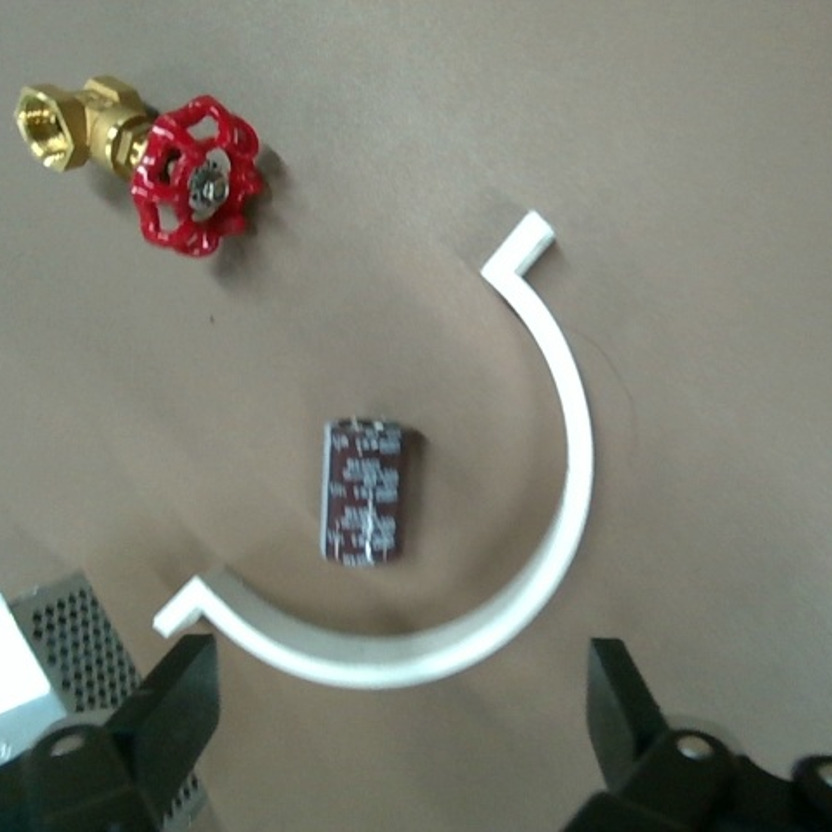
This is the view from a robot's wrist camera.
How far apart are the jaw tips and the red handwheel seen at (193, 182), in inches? It measures 6.4 in.
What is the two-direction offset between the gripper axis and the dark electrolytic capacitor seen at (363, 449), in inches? It's 0.6 in to the left and 1.9 in up in the gripper's frame.
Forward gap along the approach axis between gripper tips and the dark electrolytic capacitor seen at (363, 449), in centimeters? I'd say 6.1 cm.
